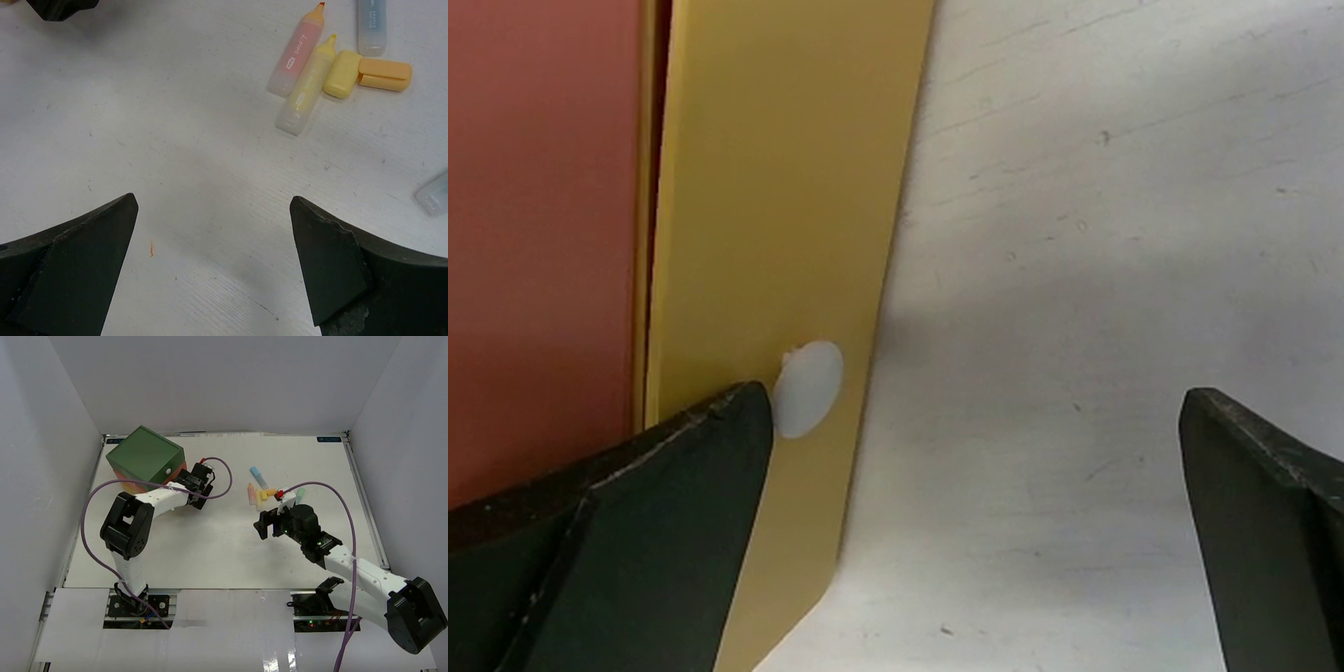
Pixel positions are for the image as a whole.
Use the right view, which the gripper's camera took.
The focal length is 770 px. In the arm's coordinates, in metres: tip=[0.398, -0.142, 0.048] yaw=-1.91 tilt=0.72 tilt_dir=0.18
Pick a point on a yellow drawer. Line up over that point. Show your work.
Yellow drawer: at (786, 135)
Spot straight below the gripper: (1037, 354)
Offset right in the image ≈ -0.021 m
Offset up in the image ≈ 0.052 m
Image right, in the arm's axes = (cos(yaw), sin(yaw)) = (cos(-1.91), sin(-1.91)) = (-0.333, -0.943)
Image up, in the arm's axes = (-sin(yaw), cos(yaw)) = (0.943, -0.333)
Move = offset right * image right + offset up * image up = -0.021 * (-0.333, -0.943) + 0.052 * (0.943, -0.333) = (0.056, 0.002) m
Goal = tip + move = (0.398, -0.142) + (0.056, 0.002) = (0.454, -0.140) m
Distance to move = sqrt(0.056^2 + 0.002^2) = 0.056 m
Lined up to begin with (within 0.02 m)? 0.056 >= 0.02, so no
